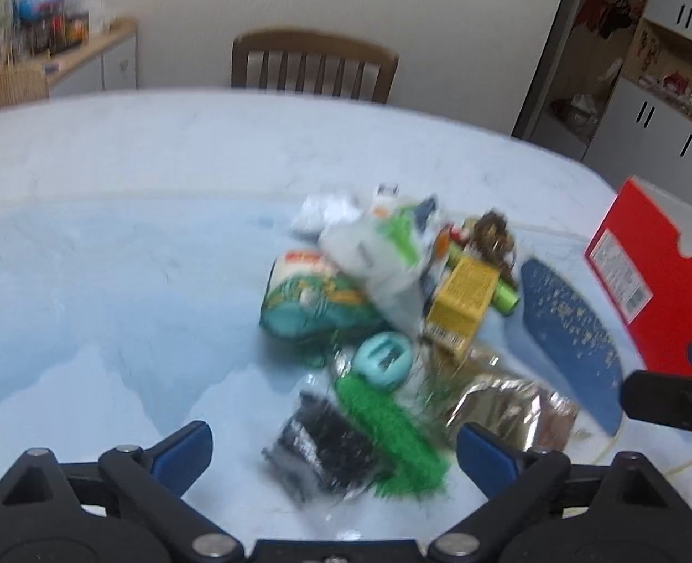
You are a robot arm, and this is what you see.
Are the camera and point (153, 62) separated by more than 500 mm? Yes
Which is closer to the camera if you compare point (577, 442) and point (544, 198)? point (577, 442)
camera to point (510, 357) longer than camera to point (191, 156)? No
